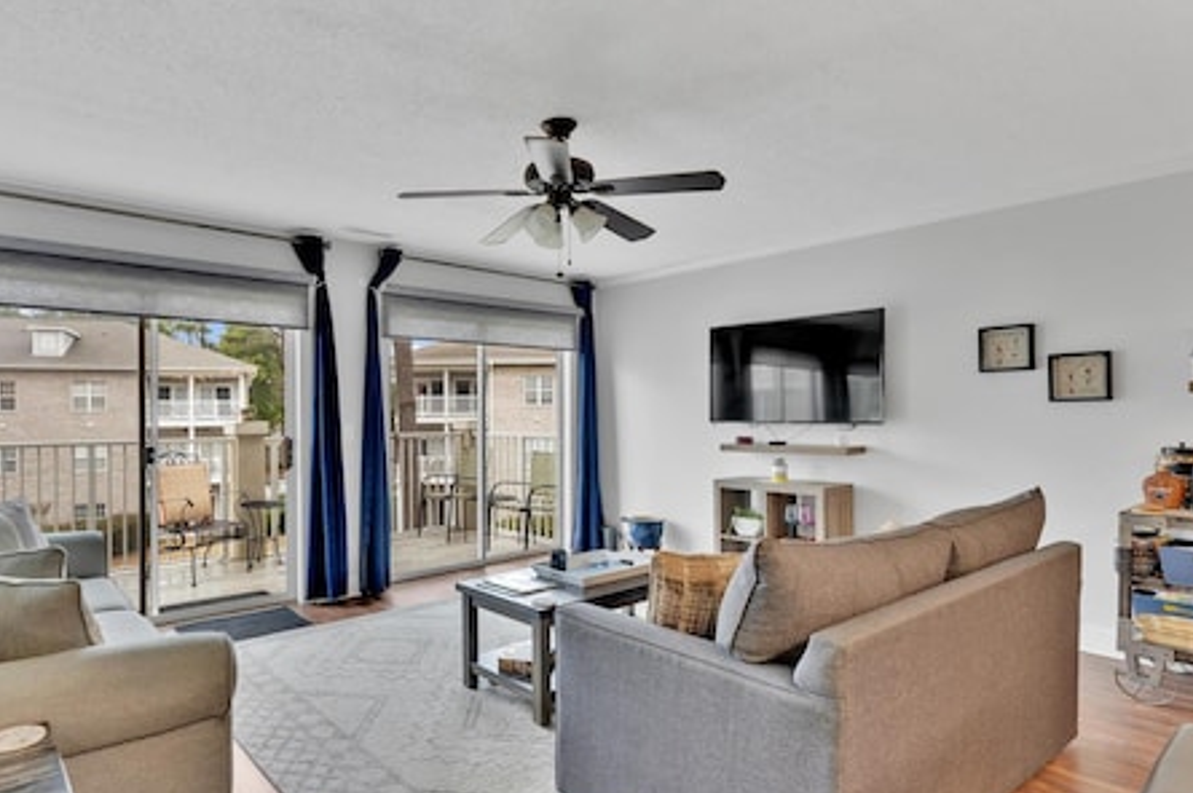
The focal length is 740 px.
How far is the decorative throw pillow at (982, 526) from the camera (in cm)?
235.2
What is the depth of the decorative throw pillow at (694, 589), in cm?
203.7
